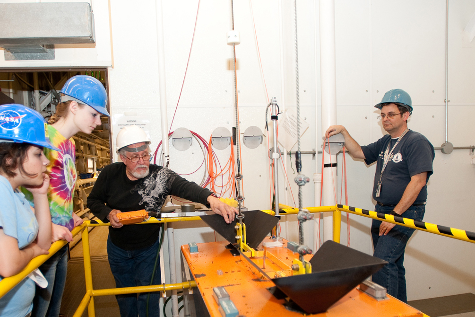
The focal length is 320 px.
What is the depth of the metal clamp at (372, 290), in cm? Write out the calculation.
Opposite edges: (360, 283), (386, 297)
Real size ~ 10.5 cm
Size in pixels = sqrt((386 - 360)**2 + (297 - 283)**2) = 30 px
Distance from the camera = focal length * real size / size in pixels = 320 * 10.5 / 30 = 112.0 cm
